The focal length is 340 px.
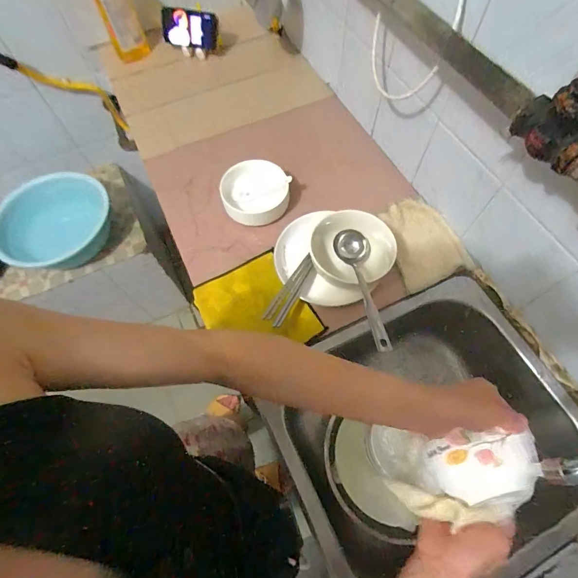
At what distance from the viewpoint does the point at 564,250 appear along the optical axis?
0.44 metres

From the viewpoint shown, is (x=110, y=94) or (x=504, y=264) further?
(x=110, y=94)

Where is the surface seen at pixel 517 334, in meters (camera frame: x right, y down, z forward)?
(0.362, 0.072, 0.536)

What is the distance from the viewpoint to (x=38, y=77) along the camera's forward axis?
84.9 cm

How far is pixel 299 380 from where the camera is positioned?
1.082 feet

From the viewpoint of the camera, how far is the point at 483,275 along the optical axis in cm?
57.5

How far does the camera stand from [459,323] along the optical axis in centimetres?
55.8

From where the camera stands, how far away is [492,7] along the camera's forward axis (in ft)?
1.30

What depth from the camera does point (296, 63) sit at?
81.5cm

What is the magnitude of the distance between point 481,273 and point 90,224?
1099mm

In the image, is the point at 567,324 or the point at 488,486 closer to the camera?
the point at 488,486

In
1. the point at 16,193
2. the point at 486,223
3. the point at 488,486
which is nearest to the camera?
the point at 488,486

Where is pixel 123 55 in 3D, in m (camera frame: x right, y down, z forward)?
(-0.416, -0.587, 0.850)

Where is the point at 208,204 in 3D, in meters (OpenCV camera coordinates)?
(-0.157, -0.166, 0.665)

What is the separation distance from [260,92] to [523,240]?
64.6 centimetres

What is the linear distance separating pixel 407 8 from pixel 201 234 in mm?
453

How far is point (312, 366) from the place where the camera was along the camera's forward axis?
0.33 m

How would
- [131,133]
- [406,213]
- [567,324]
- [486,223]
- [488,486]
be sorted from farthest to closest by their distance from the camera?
[131,133]
[406,213]
[486,223]
[567,324]
[488,486]

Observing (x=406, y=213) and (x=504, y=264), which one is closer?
(x=504, y=264)

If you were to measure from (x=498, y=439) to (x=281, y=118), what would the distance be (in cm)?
70.8

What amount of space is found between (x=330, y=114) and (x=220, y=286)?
0.49m

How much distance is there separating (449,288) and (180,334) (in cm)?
44.9

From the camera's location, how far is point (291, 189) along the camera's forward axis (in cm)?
61.3
